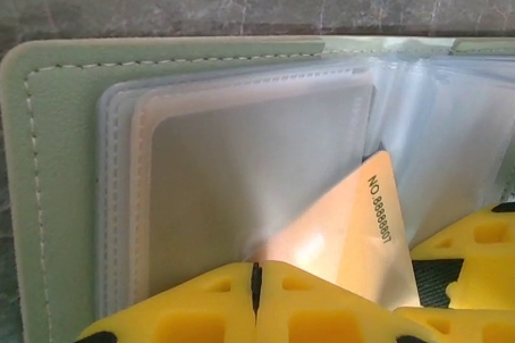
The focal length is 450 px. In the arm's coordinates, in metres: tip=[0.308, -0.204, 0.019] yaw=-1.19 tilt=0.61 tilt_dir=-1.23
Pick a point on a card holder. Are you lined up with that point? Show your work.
Card holder: at (50, 186)
Where the gripper would land if it went straight down: (227, 254)
Offset right in the picture ~ -0.032 m
Offset up in the picture ~ 0.034 m
Picture right, in the arm's axes = (cos(yaw), sin(yaw)) = (cos(-1.19), sin(-1.19)) = (0.372, -0.928)
Picture up, in the arm's axes = (-sin(yaw), cos(yaw)) = (0.928, 0.372)
Move = offset right * picture right + offset up * picture up = -0.032 * (0.372, -0.928) + 0.034 * (0.928, 0.372) = (0.020, 0.042) m
New position = tip + move = (0.308, -0.204) + (0.020, 0.042) = (0.328, -0.162) m
Length of the move = sqrt(0.020**2 + 0.042**2) = 0.047 m
Lined up (within 0.02 m)? 0.047 >= 0.02, so no
